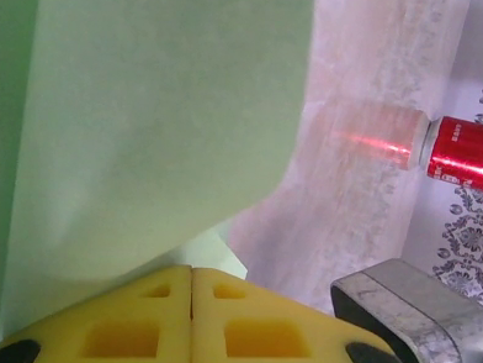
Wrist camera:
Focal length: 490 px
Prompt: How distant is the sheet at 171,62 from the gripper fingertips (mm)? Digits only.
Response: 51

